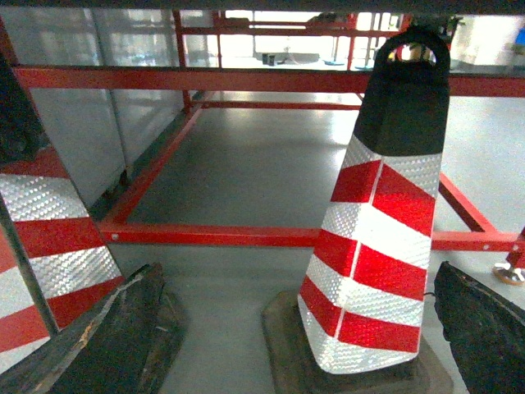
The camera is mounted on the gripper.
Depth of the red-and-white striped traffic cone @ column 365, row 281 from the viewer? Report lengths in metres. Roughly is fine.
0.52 m

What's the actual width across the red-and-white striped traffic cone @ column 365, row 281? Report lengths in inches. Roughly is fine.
6 in

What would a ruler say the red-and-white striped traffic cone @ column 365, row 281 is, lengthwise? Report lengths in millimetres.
542 mm

